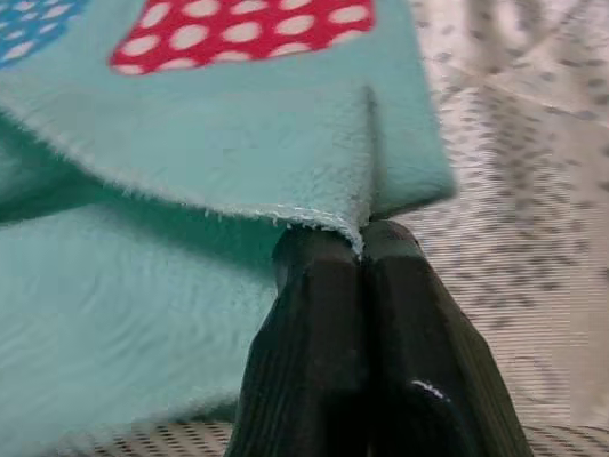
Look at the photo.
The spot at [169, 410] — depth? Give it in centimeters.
Looks like 10 cm.
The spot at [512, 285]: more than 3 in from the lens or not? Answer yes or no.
Yes
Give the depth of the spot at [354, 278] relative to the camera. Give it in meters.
Somewhere near 0.07 m.
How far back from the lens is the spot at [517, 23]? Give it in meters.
That's 0.21 m.
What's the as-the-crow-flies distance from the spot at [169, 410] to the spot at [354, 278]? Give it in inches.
Best guess: 2 in.
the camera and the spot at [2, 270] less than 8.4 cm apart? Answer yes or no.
No
